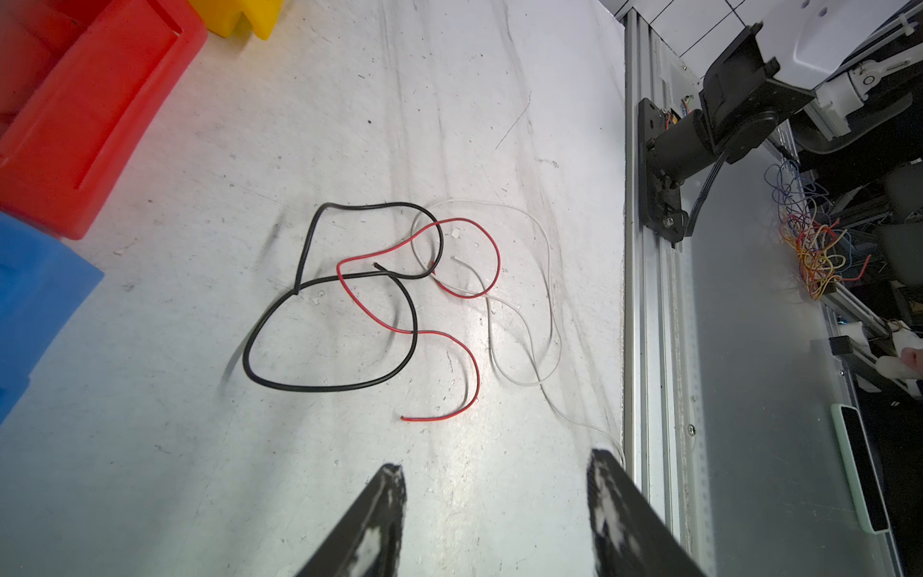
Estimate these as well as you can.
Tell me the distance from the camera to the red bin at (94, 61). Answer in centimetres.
13 cm.

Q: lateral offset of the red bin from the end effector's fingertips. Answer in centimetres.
Left: 15 cm.

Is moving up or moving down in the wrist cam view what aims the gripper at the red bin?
Up.

